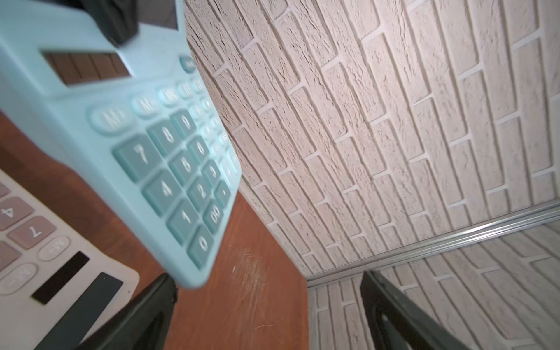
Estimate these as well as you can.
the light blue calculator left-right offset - 7cm left
